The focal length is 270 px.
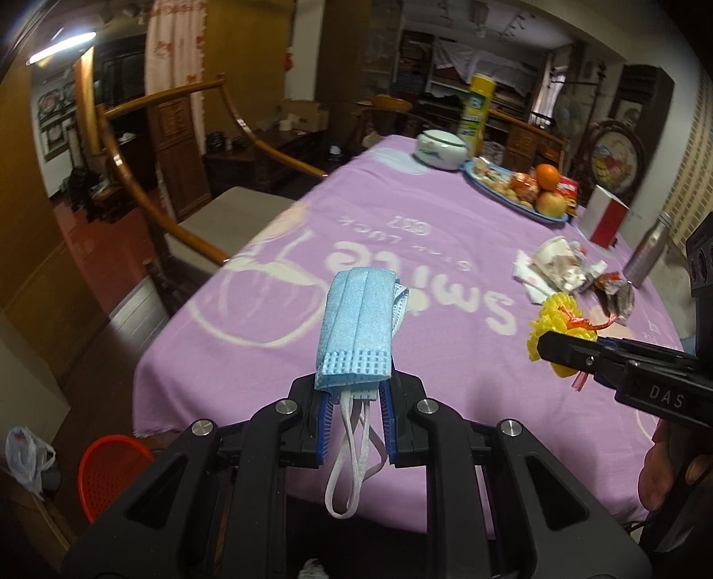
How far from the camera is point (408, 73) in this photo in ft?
12.516

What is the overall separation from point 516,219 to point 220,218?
33.80 inches

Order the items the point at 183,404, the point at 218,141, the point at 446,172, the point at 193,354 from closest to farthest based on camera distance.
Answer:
1. the point at 183,404
2. the point at 193,354
3. the point at 446,172
4. the point at 218,141

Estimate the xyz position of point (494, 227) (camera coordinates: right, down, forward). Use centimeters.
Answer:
(25.3, -10.6, 45.4)

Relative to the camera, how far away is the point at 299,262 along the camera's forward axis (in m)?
0.306

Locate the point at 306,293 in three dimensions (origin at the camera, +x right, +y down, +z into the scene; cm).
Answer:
(-5.2, 0.9, 27.8)

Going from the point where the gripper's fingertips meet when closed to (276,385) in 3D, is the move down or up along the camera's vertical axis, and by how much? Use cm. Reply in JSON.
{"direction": "down", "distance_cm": 4.5}

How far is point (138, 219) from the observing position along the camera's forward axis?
188.5 centimetres

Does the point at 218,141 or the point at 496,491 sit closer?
the point at 496,491

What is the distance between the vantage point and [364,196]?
1.462ft

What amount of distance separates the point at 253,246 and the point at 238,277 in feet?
0.175

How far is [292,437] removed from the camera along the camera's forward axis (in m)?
0.069

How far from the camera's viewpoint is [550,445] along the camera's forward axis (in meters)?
0.178

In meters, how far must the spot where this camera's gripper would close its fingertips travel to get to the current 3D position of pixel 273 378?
0.106

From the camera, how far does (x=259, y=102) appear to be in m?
1.798

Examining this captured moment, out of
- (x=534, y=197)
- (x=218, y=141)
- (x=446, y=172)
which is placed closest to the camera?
(x=534, y=197)

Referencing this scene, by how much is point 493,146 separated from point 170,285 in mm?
3430

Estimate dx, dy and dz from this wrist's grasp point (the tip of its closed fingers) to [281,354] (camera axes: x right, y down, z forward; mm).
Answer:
(-64, 24, 91)

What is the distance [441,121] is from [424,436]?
165.37 inches

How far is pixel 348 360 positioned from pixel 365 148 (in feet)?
7.437

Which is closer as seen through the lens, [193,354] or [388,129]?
[193,354]

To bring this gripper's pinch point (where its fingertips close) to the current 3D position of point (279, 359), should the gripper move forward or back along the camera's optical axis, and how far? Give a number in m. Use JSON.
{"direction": "forward", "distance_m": 0.087}

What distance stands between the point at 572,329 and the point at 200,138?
1.975 m

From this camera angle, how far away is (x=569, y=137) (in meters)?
1.721

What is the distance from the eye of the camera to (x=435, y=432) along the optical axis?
0.067 m

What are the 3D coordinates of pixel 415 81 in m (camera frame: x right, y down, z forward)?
(1.059, -3.664, 3.874)

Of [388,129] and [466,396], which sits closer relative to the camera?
[466,396]
